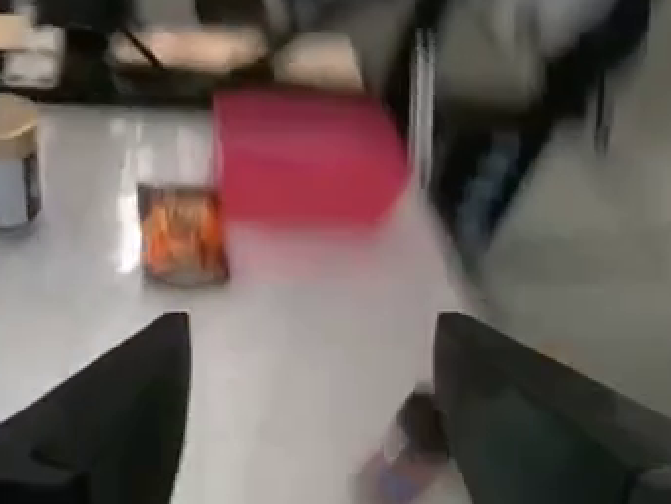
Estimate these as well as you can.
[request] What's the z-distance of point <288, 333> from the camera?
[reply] 20.8 inches
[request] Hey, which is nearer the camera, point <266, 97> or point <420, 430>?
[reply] point <420, 430>
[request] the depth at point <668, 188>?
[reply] 79.2 inches
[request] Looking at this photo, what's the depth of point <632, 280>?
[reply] 75.2 inches
